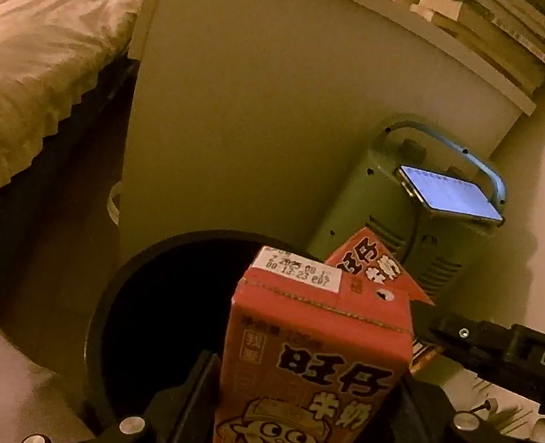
dist pixel [349, 73] to pixel [128, 190] (cm) = 37
camera range to pixel [532, 301] (cm) = 41
camera range to pixel [128, 190] (cm) = 53
dist pixel [297, 185] to pixel [480, 68] (cm) = 33
farther-by pixel [297, 185] vs pixel [197, 28] (cm) = 16
distance camera to pixel [349, 73] (cm) = 42
pixel [480, 68] distance from lens (cm) = 40
camera range to pixel [529, 70] (cm) = 40
